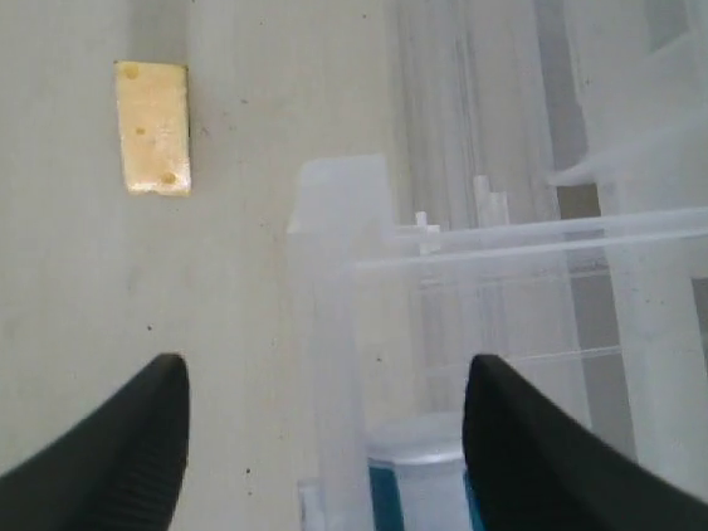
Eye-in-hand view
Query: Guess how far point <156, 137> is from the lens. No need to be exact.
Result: 0.31 meters
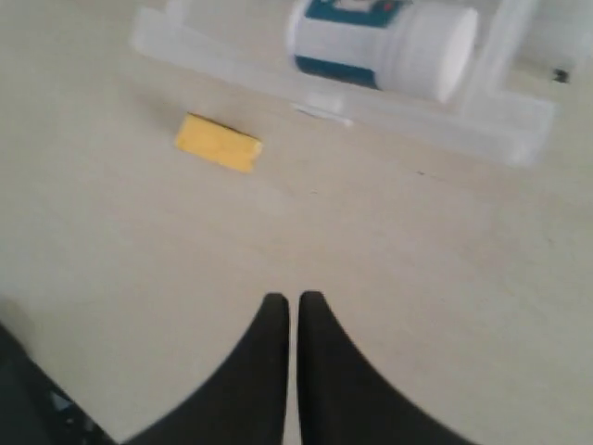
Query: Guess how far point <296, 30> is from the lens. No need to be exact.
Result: 0.19 meters
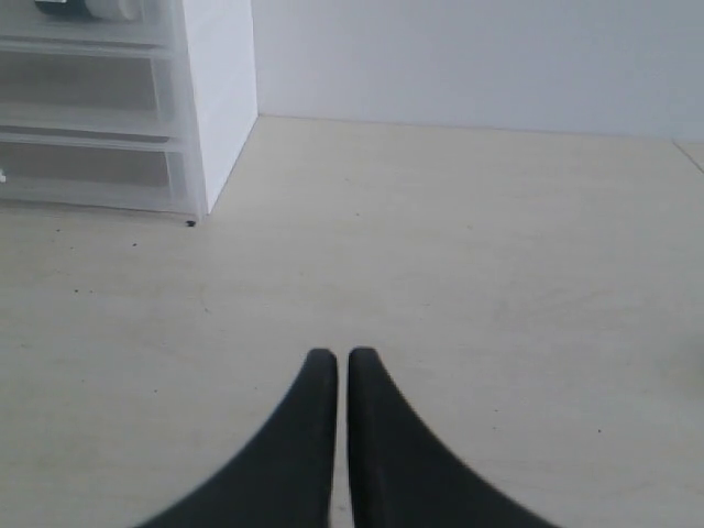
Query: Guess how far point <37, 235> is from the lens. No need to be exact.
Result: 0.45 meters
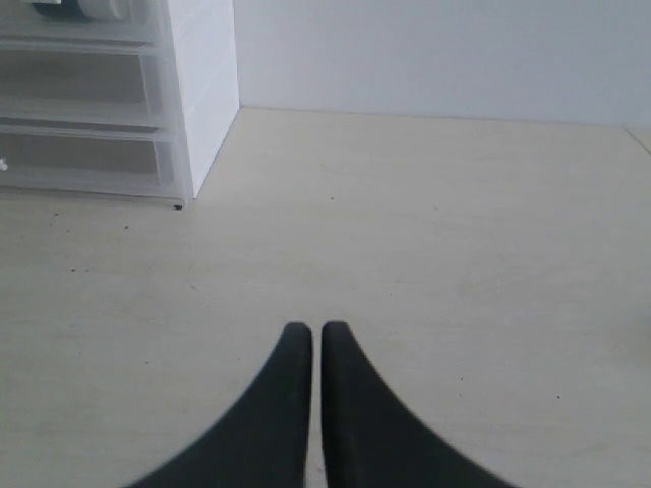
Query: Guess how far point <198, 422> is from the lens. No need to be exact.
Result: 0.29 meters
